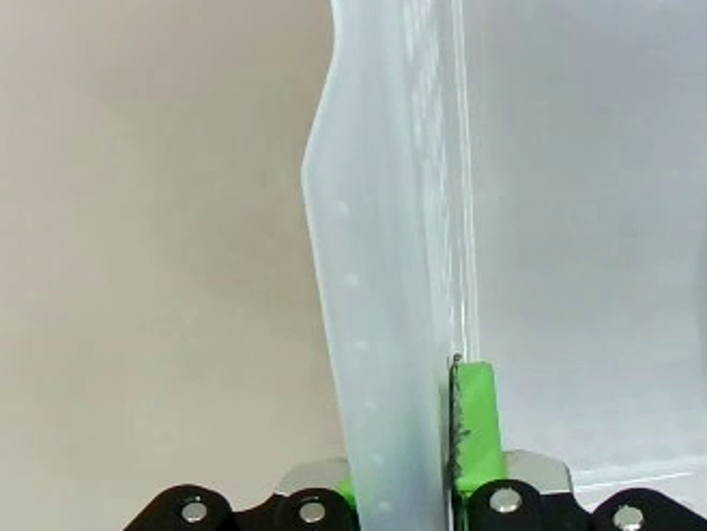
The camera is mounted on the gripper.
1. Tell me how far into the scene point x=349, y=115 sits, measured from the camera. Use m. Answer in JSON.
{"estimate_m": 0.096}
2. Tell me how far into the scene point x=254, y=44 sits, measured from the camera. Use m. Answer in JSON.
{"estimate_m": 0.178}
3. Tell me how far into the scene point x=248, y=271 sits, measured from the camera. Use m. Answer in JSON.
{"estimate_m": 0.204}
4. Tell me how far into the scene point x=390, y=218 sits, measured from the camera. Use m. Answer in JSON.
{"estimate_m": 0.101}
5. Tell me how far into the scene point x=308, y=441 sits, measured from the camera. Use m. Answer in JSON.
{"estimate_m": 0.232}
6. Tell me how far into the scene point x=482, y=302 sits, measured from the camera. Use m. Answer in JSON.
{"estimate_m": 0.213}
